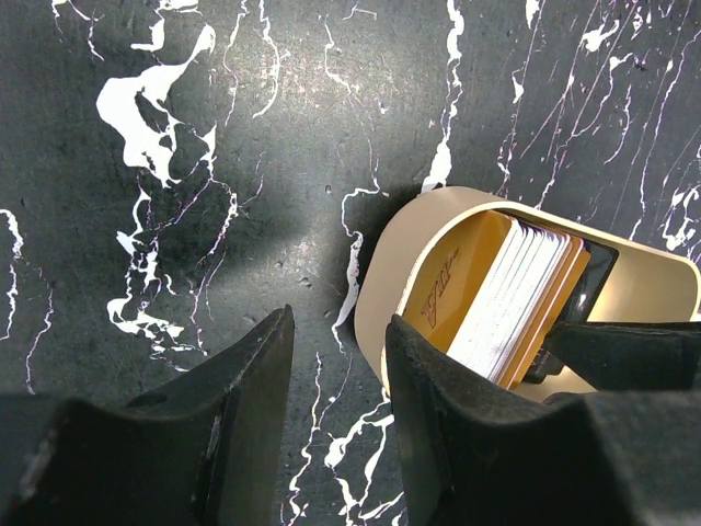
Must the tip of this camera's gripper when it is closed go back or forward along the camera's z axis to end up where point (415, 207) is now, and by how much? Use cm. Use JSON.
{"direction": "forward", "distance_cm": 3.0}

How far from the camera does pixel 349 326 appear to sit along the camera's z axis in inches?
8.44

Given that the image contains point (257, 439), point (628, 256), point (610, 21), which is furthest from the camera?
point (628, 256)

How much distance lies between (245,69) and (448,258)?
4.16 inches

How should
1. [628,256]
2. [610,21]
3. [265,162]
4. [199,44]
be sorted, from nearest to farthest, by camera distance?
[199,44] < [265,162] < [610,21] < [628,256]

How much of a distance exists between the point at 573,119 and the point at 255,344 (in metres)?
0.198

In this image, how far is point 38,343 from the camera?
16.8 centimetres

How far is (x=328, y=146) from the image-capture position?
17.8cm

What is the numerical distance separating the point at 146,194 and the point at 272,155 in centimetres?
5.0

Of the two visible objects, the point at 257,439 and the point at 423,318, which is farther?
the point at 423,318

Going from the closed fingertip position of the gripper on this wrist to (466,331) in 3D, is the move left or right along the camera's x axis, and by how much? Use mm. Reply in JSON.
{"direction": "right", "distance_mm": 50}

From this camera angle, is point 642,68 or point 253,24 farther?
point 642,68

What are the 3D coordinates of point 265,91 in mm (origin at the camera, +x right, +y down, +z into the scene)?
(-29, -66, 162)

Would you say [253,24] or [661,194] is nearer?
[253,24]

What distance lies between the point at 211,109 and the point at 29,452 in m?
0.148

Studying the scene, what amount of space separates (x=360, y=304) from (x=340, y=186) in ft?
0.179

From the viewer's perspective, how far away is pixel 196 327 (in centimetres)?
18.8

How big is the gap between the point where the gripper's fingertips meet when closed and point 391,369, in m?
0.031

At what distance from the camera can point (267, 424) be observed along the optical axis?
104 millimetres

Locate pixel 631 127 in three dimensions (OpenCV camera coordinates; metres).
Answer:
(0.156, -0.075, 0.230)

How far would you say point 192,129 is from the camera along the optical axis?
15.9 cm

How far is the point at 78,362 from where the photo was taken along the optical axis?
0.576ft

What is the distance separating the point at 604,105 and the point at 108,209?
23.7 centimetres

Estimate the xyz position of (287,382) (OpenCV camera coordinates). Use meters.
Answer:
(-0.018, 0.038, 0.140)

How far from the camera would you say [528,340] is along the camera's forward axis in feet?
0.582

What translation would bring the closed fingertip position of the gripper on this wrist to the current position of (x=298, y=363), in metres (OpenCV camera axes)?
(-0.020, 0.029, 0.063)

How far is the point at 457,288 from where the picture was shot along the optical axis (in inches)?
6.57
